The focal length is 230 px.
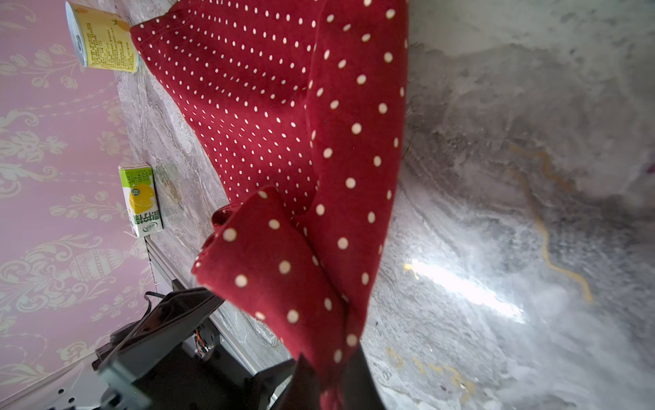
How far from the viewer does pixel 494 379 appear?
13.3 cm

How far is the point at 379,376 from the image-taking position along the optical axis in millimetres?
190

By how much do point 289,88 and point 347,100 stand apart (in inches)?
2.70

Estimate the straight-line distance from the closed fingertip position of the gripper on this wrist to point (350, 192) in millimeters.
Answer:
55

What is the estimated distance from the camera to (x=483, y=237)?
0.394 ft

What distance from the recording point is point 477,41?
0.10m

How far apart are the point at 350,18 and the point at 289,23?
56 mm

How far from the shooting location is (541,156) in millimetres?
99

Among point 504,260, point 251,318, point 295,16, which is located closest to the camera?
point 504,260

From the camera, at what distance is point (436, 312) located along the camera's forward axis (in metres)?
0.15

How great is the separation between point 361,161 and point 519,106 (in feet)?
0.24

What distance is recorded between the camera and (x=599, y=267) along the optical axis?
96 millimetres

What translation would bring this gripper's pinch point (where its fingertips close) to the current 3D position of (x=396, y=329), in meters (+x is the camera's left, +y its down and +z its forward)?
(-0.050, 0.037, 0.073)

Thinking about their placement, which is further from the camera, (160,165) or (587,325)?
(160,165)

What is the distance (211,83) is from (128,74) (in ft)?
1.17

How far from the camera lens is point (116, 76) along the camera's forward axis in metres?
0.46

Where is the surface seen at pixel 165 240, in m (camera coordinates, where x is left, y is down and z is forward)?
(0.363, 0.082, 0.514)

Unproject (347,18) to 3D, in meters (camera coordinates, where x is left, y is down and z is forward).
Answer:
(-0.010, -0.082, 0.111)

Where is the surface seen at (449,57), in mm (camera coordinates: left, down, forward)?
(-59, -65, 112)

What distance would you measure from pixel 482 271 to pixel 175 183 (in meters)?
0.43

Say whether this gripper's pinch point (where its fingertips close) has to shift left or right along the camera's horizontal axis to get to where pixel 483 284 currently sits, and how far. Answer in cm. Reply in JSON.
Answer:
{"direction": "right", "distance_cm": 8.4}

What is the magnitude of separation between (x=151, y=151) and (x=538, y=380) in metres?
0.57

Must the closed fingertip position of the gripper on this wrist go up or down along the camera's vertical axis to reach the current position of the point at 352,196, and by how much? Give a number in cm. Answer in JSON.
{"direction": "up", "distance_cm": 5.3}

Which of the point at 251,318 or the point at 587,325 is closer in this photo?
the point at 587,325

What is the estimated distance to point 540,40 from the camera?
0.302 ft

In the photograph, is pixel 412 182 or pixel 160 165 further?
pixel 160 165

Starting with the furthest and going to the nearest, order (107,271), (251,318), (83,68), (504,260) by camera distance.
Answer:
(107,271)
(83,68)
(251,318)
(504,260)
